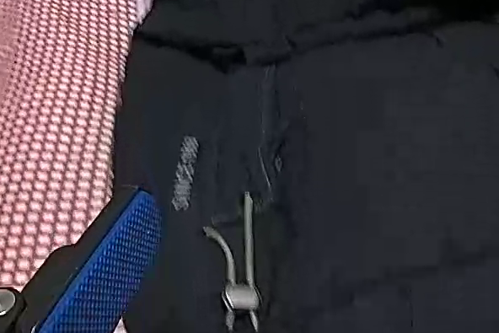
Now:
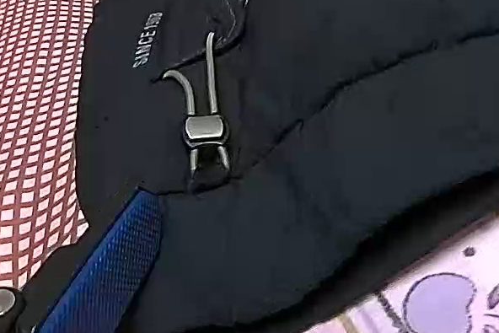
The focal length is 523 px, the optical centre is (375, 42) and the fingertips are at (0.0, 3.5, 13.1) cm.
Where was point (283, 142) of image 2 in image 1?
[307, 320]
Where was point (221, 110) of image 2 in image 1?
[256, 281]
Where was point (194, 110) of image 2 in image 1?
[233, 277]
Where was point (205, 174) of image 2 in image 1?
[237, 330]
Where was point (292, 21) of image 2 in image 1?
[322, 193]
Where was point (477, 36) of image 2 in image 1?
[477, 255]
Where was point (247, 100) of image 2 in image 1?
[278, 272]
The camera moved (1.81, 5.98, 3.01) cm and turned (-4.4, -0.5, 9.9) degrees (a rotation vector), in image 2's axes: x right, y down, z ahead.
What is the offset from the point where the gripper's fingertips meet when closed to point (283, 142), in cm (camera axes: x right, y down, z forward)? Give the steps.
Match in image 1: (307, 320)
Lens distortion: too large to triangulate
Estimated depth ≈ 13.8 cm
Right of the camera = (x − centre x) × depth ÷ focal length = (283 − 375) × 13.8 ÷ 523 = -2.4 cm
Down from the camera = (y − centre y) × depth ÷ focal length = (142 − 42) × 13.8 ÷ 523 = 2.6 cm
From the fingertips = (right, down, depth) − fingertips = (-2.4, 2.6, 13.8) − (0.0, 3.5, 13.1) = (-2.4, -0.9, 0.7) cm
Between the fingers? maybe
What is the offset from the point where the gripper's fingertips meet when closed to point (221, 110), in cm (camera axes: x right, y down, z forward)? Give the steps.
Match in image 1: (256, 281)
Lens distortion: too large to triangulate
Estimated depth ≈ 15.0 cm
Right of the camera ≈ -4.6 cm
Down from the camera ≈ 2.0 cm
From the fingertips = (right, down, depth) − fingertips = (-4.6, 2.0, 15.0) − (0.0, 3.5, 13.1) = (-4.6, -1.5, 1.9) cm
Between the fingers? no
